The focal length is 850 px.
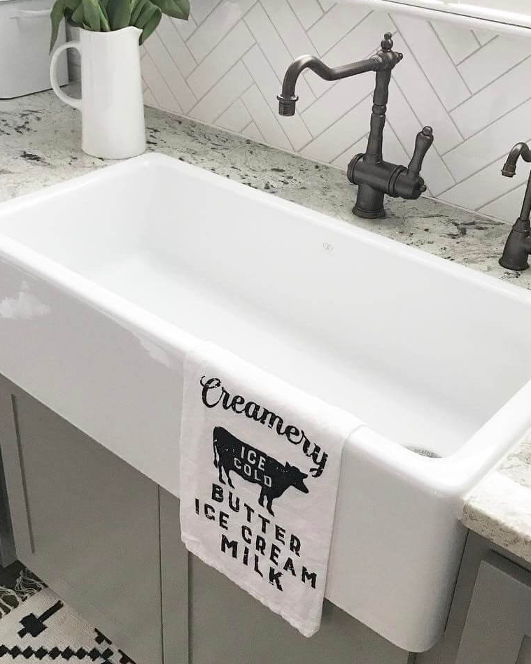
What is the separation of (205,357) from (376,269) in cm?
47

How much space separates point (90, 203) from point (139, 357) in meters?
0.54

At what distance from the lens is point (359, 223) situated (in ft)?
4.82

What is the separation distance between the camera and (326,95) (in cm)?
164

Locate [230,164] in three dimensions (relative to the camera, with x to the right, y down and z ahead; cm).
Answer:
(-7, -33, 168)

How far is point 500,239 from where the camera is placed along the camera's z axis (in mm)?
1439

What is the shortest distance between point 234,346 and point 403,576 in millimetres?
625

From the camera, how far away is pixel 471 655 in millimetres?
964

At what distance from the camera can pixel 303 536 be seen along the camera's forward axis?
1.02m

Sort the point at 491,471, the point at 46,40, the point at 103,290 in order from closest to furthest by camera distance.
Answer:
the point at 491,471 < the point at 103,290 < the point at 46,40

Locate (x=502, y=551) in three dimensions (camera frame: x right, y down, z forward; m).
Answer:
(0.25, 0.23, 0.90)

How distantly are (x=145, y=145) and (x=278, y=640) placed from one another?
0.99 metres

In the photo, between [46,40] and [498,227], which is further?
[46,40]

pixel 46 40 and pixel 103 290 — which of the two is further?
pixel 46 40

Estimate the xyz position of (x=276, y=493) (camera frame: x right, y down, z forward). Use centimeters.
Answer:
(1, 19, 102)

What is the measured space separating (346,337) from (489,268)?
27 cm

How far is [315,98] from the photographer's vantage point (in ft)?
5.44

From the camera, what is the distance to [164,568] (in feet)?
4.51

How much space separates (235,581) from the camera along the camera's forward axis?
115 cm

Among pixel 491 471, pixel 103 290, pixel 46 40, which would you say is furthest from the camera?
pixel 46 40

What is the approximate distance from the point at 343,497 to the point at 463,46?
2.77 ft

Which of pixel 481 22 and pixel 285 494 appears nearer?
pixel 285 494

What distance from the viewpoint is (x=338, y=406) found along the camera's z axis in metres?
1.37
